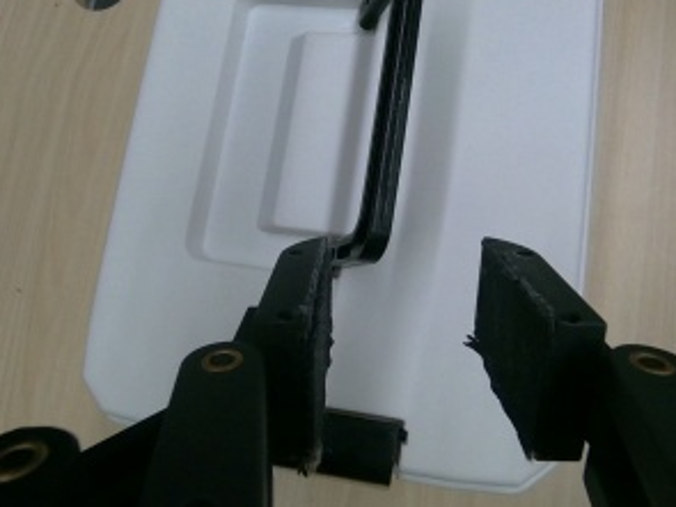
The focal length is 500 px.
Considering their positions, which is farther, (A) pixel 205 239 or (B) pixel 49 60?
(B) pixel 49 60

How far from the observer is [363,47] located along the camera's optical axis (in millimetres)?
188

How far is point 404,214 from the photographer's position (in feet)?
0.580

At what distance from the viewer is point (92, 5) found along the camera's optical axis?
0.390 metres

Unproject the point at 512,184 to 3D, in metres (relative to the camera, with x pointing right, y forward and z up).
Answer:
(0.062, 0.172, 0.024)

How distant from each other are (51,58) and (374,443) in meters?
0.380

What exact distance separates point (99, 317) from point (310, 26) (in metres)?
0.137

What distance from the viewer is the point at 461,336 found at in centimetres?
16.8

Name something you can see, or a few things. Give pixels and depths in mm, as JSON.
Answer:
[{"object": "handle", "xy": [388, 143], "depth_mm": 140}, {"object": "black side latch", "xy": [365, 446], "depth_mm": 167}]

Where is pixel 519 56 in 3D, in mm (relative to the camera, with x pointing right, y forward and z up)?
(67, 178, 72)

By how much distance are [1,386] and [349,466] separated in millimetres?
296

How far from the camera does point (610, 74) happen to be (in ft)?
1.042

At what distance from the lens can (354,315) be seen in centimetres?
17.5

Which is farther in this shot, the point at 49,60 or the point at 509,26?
the point at 49,60

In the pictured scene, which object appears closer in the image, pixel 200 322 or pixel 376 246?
pixel 376 246

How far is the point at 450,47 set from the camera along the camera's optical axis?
183mm

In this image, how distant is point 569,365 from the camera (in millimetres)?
72

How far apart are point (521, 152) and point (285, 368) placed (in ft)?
0.437
